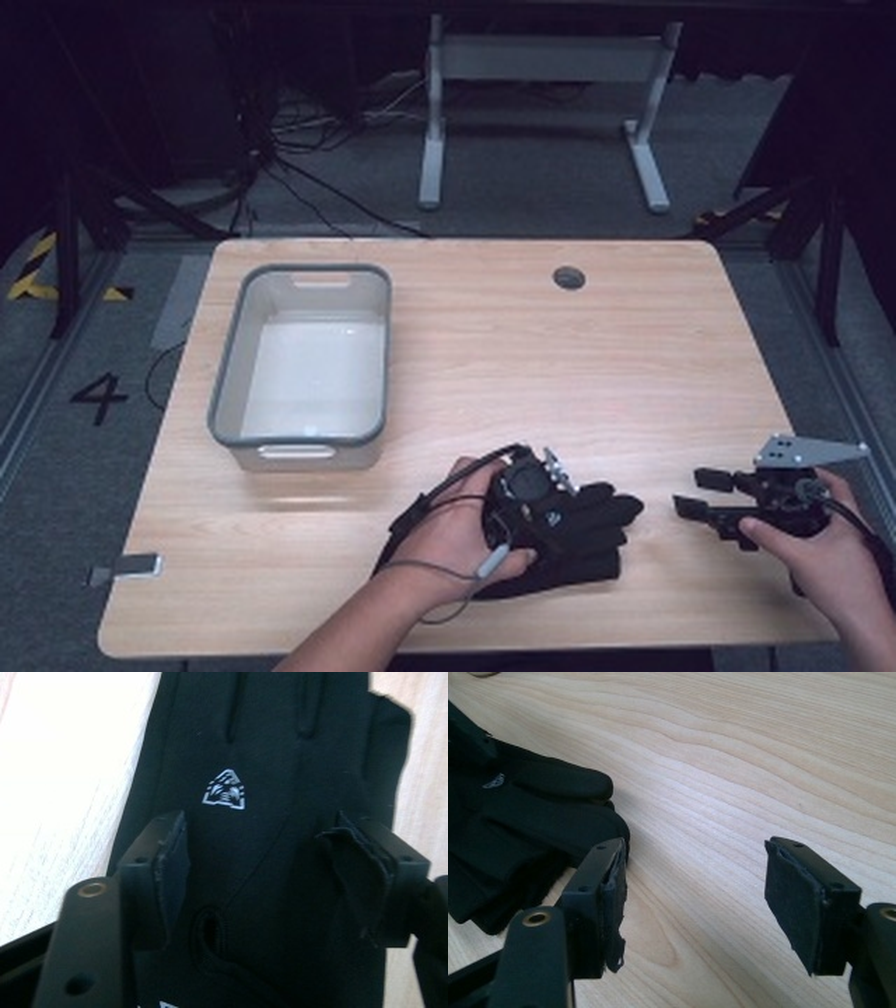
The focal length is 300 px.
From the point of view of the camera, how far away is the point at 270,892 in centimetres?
9.9

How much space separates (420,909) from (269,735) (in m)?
0.073

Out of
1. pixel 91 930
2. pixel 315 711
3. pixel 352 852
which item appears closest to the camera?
pixel 91 930

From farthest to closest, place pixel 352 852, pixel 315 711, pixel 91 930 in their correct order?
pixel 315 711 > pixel 352 852 > pixel 91 930

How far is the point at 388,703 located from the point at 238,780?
0.298 feet

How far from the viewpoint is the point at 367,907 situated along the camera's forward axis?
0.078 meters

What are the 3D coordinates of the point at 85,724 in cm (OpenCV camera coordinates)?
(-5.9, -5.0, 13.4)

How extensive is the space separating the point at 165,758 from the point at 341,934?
0.280 feet

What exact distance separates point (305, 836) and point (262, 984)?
0.166 feet

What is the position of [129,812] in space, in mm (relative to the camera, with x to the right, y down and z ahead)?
(-38, -11, 126)

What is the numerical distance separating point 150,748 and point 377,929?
9.8cm

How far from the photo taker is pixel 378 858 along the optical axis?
74 millimetres

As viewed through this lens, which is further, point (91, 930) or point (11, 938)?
point (11, 938)

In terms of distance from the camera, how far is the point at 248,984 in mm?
95

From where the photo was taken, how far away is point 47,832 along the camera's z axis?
0.126m

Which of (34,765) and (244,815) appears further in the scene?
(34,765)

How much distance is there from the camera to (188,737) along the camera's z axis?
0.108 m

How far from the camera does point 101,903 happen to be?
65 millimetres

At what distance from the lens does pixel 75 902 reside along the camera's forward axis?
0.065 meters

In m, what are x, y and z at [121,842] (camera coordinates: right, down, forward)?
(-0.041, 0.001, 0.124)

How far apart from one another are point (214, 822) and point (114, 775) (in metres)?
0.057

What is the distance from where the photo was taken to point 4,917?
12.0cm

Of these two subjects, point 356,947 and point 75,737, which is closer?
point 356,947
